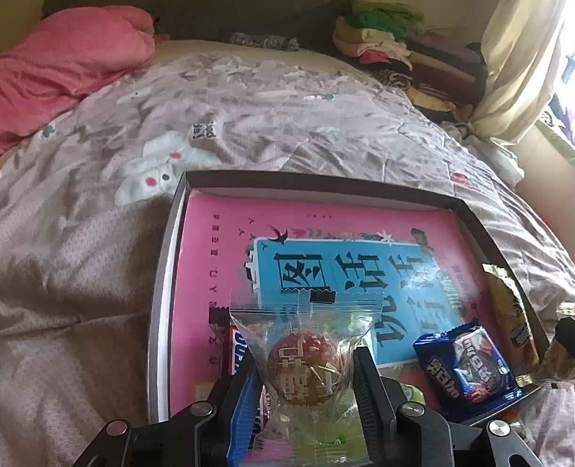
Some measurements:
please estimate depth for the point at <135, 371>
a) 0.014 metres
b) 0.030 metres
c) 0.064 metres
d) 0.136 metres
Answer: d
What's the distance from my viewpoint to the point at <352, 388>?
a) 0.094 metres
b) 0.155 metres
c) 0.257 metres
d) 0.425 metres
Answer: a
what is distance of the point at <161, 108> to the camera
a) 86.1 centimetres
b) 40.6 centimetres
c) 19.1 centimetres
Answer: b
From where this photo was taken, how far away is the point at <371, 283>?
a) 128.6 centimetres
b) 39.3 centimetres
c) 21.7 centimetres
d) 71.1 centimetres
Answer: c
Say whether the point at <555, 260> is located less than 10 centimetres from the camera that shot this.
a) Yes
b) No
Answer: b
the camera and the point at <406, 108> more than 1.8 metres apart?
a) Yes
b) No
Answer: b
